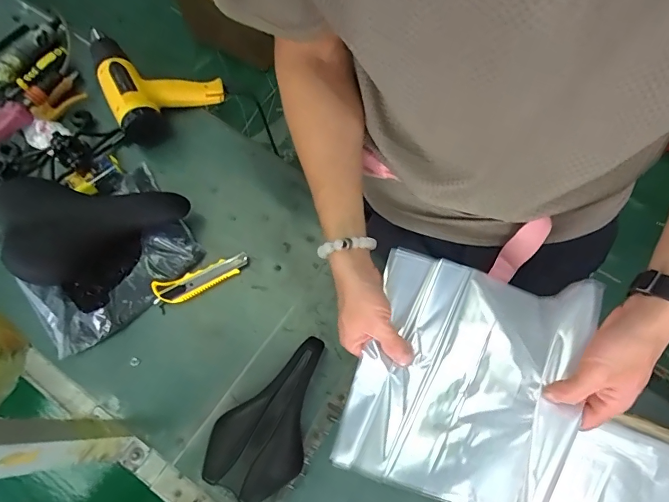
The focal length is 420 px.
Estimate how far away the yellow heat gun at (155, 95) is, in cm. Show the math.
Opposite edges: (90, 44), (225, 98)
Physical span ≈ 27.3 cm
Span in pixels = √((225 - 90)² + (98 - 44)²) = 145 px
Depth = focal length · physical span / span in pixels = 420 · 27.3 / 145 = 79.1 cm
